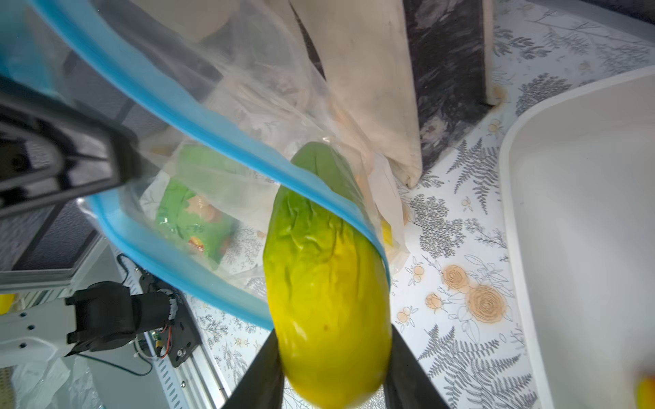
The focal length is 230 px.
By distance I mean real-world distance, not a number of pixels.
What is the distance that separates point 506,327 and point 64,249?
3.009ft

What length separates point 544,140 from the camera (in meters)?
0.264

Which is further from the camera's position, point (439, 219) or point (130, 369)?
point (130, 369)

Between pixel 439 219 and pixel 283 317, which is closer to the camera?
pixel 283 317

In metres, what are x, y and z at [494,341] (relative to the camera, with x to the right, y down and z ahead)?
(0.188, 0.145, 0.263)

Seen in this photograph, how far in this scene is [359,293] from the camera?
0.074 m

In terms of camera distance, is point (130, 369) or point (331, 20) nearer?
point (331, 20)

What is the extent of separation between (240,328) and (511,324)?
38.5 cm

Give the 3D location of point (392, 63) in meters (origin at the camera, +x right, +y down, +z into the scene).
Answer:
(0.051, -0.110, 0.190)

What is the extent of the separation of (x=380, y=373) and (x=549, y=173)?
32.3 centimetres

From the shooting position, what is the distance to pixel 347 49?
0.206m

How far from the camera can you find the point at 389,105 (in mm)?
231

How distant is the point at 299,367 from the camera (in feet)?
0.235

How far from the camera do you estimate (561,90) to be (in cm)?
28.3

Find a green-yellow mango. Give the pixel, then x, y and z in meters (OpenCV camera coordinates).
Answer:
[326,268], at (-0.001, 0.019, 0.075)

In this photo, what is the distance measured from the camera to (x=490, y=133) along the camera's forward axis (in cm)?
30.4

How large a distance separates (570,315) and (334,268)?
1.032 feet

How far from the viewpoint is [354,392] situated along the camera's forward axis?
0.234ft
